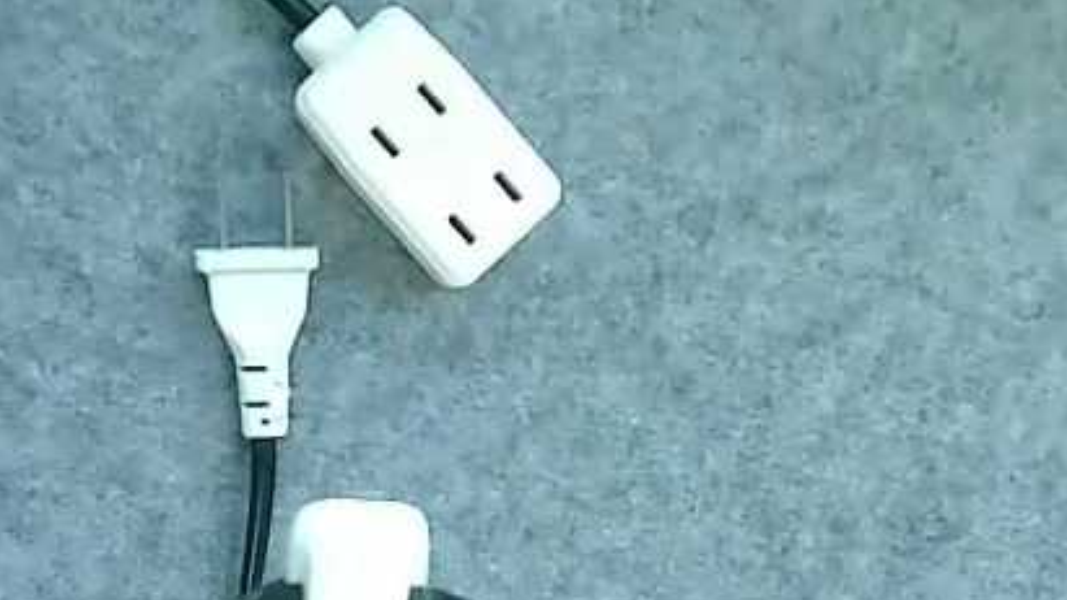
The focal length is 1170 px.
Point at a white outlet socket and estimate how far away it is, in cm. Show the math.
Location: (427, 138)
Edge pixels: (315, 21), (513, 248)
Size in the image = √((513 - 315)² + (248 - 21)²) = 301 px
True size ≈ 5.8 cm
Distance = focal length × true size / size in the image = 1170 × 5.8 / 301 = 22.5 cm
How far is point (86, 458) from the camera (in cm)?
24.0
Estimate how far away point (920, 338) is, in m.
0.270
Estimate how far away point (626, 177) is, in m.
0.252
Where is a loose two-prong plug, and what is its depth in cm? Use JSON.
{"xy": [258, 305], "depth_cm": 23.1}
